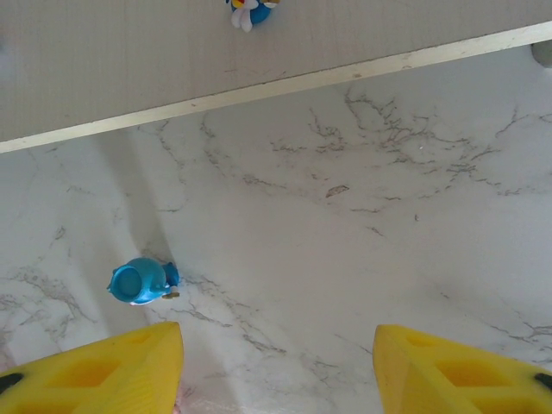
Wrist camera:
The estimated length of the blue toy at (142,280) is 1.9in.
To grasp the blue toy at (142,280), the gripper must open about 1.1in.
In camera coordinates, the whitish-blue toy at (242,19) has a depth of 6.3in.
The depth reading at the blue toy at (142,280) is 7.8in.
